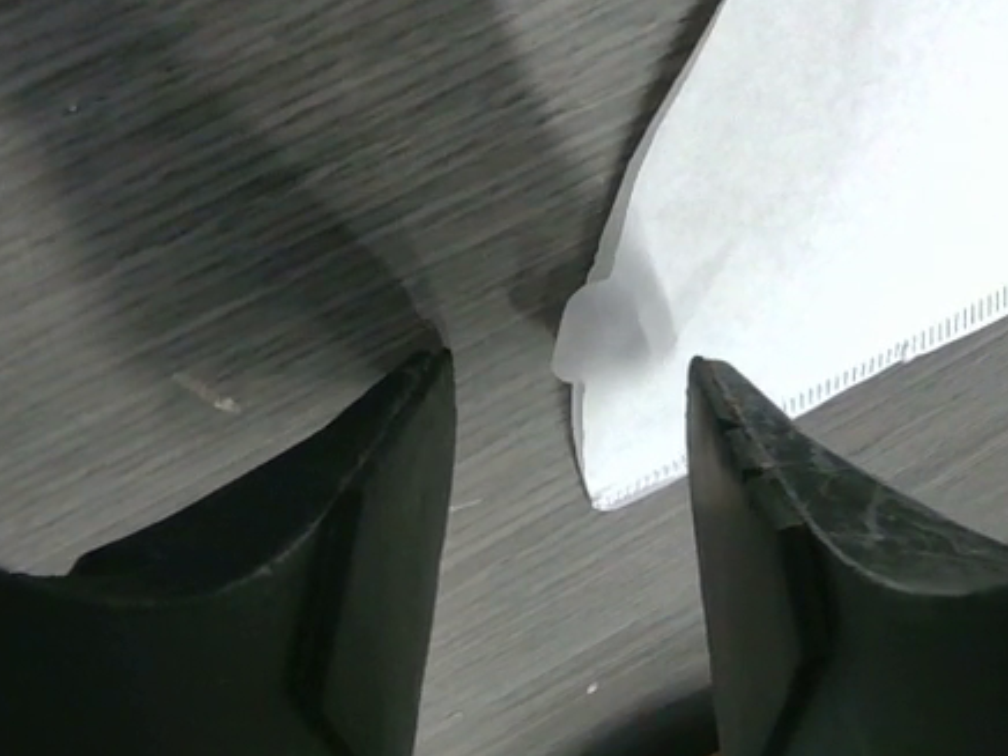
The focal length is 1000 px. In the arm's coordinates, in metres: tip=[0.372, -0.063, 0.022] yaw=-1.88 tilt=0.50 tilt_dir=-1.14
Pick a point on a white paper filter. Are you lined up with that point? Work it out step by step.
White paper filter: pixel (872, 186)
Going straight down, the gripper lands at: (545, 339)
Error right in the image: about 0.057 m
Error up in the image: about 0.016 m
Image right, in the arm's axes = (cos(yaw), sin(yaw)) = (cos(-1.88), sin(-1.88)) = (-0.304, -0.953)
Image up, in the arm's axes = (-sin(yaw), cos(yaw)) = (0.953, -0.304)
Move = error right * image right + error up * image up = 0.057 * (-0.304, -0.953) + 0.016 * (0.953, -0.304) = (-0.002, -0.059) m
New position = tip + move = (0.372, -0.063) + (-0.002, -0.059) = (0.370, -0.122) m
Distance to move = sqrt((-0.002)^2 + (-0.059)^2) = 0.059 m
Lined up (within 0.02 m)? 0.059 >= 0.02, so no
